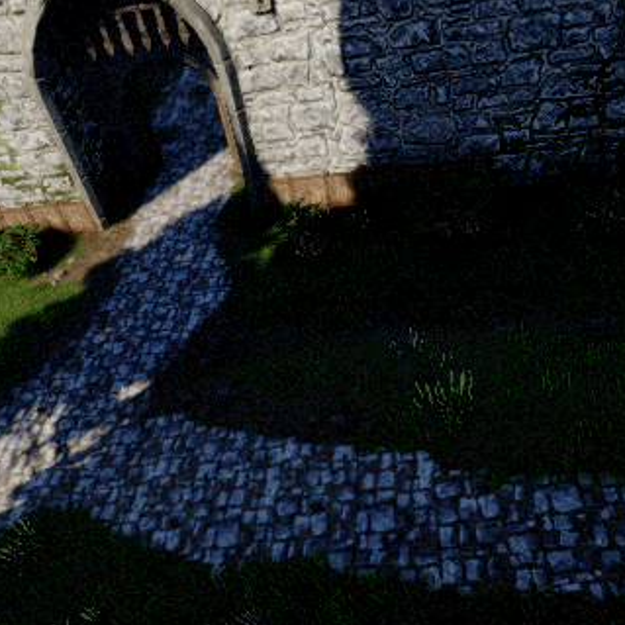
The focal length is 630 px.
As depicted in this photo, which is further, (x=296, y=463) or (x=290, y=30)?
(x=290, y=30)

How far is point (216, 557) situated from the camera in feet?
34.0

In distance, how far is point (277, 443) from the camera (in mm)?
11969

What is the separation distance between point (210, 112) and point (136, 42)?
18.1 ft

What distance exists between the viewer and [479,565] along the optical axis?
879 centimetres

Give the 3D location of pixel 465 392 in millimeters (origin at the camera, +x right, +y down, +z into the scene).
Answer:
(2762, 1540, 11290)

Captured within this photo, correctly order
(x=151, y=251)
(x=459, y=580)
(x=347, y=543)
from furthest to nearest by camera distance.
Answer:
(x=151, y=251) > (x=347, y=543) > (x=459, y=580)

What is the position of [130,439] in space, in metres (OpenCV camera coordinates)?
(-3.99, 2.87, 13.38)

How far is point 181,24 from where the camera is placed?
16.7 metres

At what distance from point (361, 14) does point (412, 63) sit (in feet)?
5.48

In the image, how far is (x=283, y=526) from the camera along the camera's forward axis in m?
10.4

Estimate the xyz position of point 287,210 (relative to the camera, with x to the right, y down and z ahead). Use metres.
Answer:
(-0.70, -2.57, 17.56)

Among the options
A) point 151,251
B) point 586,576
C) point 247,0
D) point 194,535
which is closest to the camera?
point 586,576

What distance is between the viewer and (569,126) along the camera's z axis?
1716 cm

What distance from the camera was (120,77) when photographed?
19.4 metres

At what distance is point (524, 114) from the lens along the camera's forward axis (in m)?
17.0

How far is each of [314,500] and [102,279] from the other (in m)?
10.4

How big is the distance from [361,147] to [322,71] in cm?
225

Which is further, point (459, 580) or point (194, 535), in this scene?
point (194, 535)

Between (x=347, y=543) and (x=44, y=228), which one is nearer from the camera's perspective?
(x=347, y=543)

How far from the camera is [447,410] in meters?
11.0

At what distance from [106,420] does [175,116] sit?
14.3 m

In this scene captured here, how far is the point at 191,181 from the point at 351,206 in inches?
229
